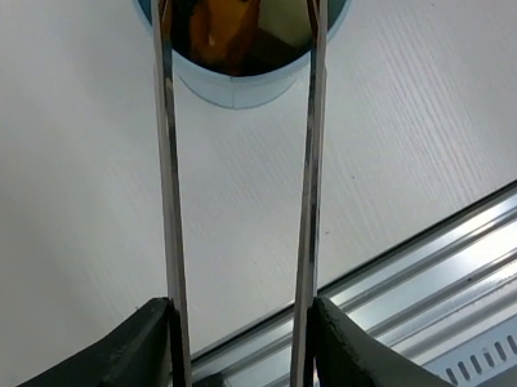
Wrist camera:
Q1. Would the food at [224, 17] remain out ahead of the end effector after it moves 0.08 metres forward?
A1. Yes

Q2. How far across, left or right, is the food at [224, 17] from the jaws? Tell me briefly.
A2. Roughly 0.009 metres to the left.

